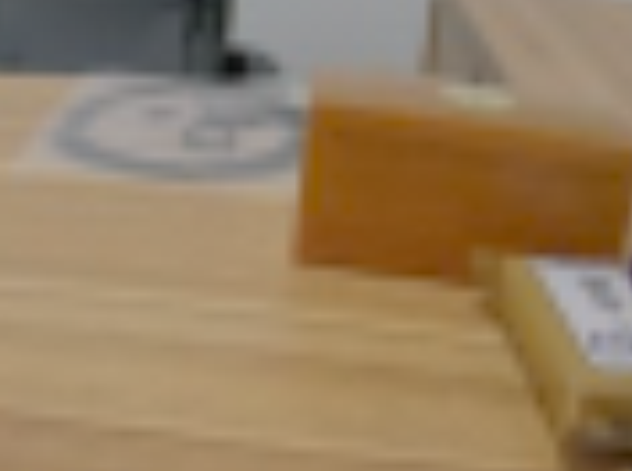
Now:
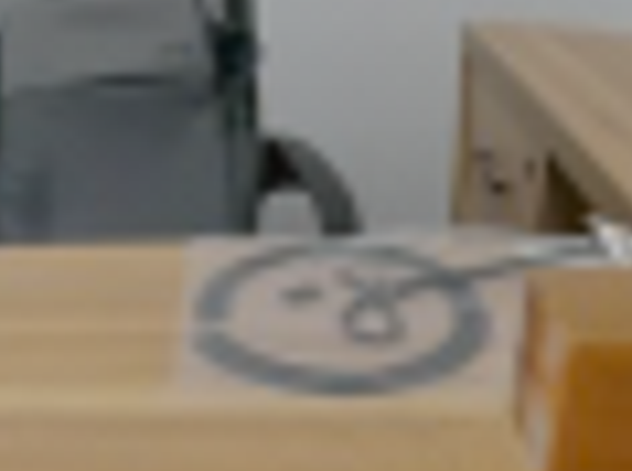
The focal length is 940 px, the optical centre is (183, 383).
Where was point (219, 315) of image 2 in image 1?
[84, 122]
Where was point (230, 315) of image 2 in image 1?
[93, 123]
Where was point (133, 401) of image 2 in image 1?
out of view
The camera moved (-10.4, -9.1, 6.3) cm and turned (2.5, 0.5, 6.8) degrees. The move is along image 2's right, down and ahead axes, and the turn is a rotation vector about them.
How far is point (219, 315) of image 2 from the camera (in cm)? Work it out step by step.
Match in image 1: (84, 122)
Lens distortion: too large to triangulate
Depth by eye ≈ 50.2 cm
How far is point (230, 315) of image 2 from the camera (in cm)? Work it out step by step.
Match in image 1: (93, 123)
Lens distortion: too large to triangulate
Depth by eye ≈ 50.1 cm
